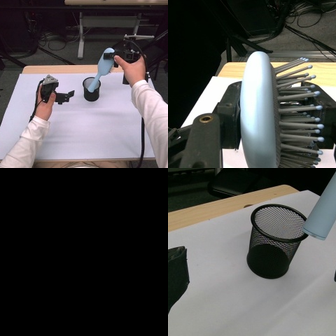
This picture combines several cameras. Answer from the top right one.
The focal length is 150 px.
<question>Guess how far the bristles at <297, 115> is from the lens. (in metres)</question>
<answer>Approximately 0.087 metres.</answer>
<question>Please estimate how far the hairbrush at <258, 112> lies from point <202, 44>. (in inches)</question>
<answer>~59.8 inches</answer>
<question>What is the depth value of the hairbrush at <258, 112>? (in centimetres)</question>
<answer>Looks like 6.9 centimetres.</answer>
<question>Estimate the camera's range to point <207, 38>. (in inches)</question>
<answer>59.5 inches, roughly.</answer>
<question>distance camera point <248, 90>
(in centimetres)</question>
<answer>It's 7.5 centimetres away.</answer>
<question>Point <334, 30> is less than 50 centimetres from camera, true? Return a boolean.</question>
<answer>False</answer>
